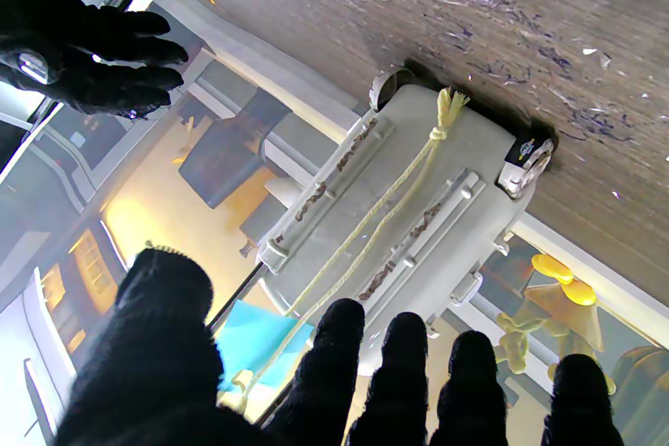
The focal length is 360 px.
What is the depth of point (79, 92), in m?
0.238
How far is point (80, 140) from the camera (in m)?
0.860
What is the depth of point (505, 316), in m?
0.496
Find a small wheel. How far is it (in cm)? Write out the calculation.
Location: (398, 75)
Edges: (369, 100), (406, 68)
Size in pixels = √((406 - 369)² + (100 - 68)²) = 49 px
Real size ≈ 4.8 cm
Distance from the camera = focal length × real size / size in pixels = 360 × 4.8 / 49 = 35.3 cm
